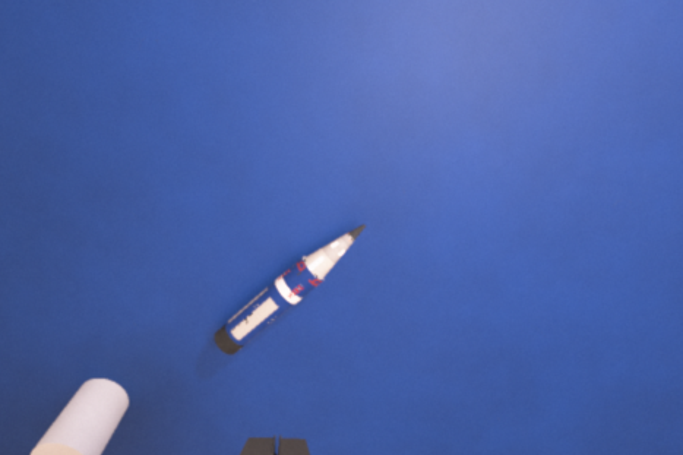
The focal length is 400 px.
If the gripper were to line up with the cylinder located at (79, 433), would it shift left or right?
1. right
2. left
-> 2
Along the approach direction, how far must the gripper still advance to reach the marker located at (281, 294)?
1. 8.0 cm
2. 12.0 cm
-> 2
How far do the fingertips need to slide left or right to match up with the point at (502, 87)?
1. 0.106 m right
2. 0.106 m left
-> 1
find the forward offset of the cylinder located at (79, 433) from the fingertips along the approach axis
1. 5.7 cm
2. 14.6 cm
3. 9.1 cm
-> 3
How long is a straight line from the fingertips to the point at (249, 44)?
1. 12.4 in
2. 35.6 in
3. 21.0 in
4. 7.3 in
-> 4
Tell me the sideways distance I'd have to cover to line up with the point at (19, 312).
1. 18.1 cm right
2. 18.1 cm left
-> 2
